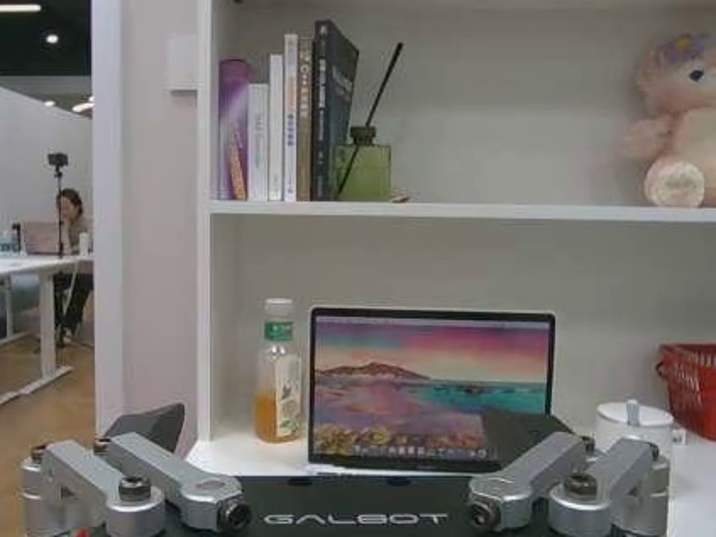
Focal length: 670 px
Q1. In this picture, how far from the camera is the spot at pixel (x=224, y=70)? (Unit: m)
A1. 0.942

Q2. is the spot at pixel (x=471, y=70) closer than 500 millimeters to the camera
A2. no

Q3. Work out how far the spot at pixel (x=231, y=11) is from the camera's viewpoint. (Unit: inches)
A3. 39.8

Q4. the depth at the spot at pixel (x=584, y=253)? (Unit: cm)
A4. 116.2

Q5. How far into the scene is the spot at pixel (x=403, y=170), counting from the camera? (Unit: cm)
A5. 114.1

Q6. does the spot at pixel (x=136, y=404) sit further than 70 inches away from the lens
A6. no

